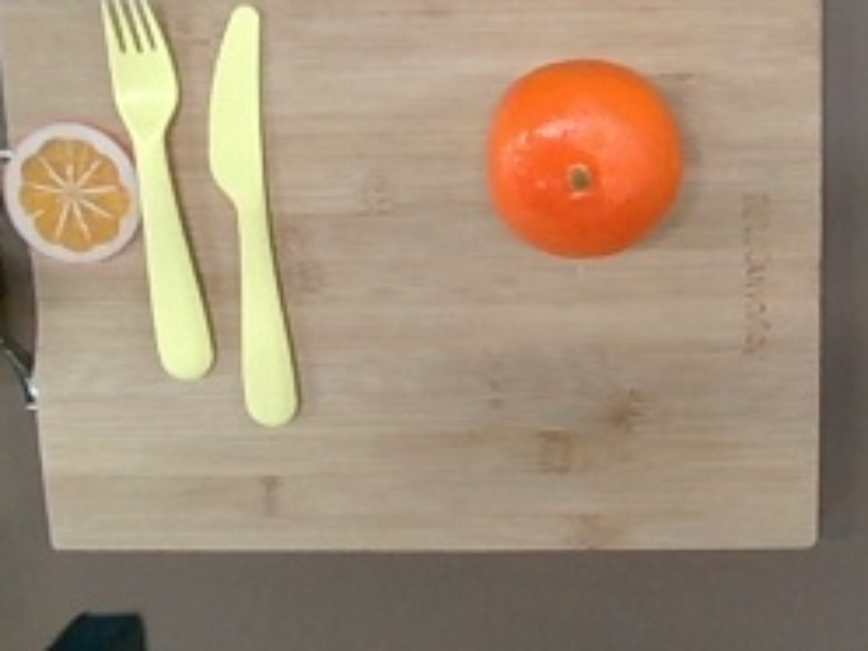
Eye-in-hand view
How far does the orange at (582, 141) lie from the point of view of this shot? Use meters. 0.493
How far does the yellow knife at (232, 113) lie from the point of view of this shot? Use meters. 0.546
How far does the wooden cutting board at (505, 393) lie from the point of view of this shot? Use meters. 0.568
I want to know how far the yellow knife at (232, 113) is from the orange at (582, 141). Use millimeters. 153
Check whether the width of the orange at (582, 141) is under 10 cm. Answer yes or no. Yes
